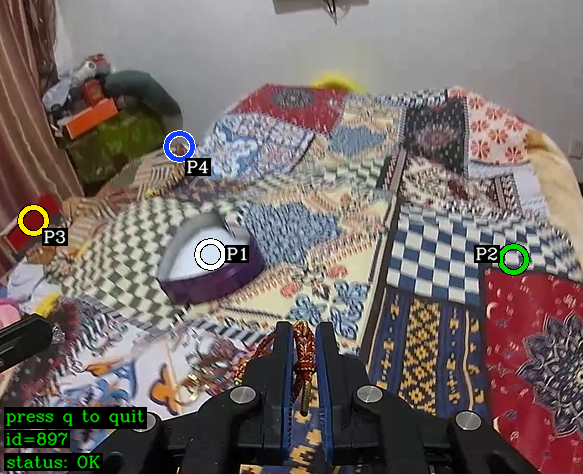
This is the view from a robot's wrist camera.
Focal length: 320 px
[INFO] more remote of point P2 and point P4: point P4
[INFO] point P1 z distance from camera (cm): 30
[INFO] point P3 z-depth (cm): 96
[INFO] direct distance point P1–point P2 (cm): 29
